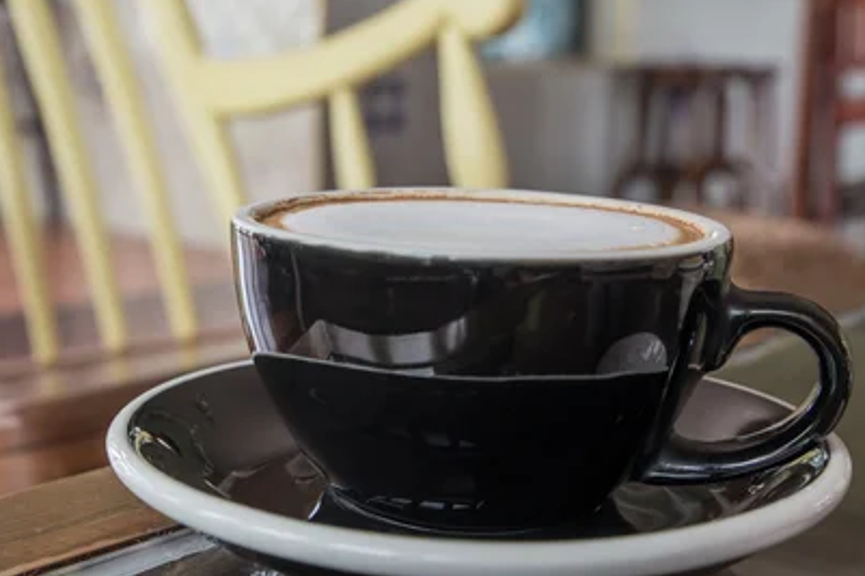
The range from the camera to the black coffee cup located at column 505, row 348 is 0.396 m.
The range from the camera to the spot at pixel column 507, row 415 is 0.401 m.
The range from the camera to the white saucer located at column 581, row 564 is 0.367 m.
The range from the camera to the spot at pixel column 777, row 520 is 0.387 m.
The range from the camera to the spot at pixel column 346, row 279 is 0.404 m.
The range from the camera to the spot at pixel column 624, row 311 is 0.399 m.
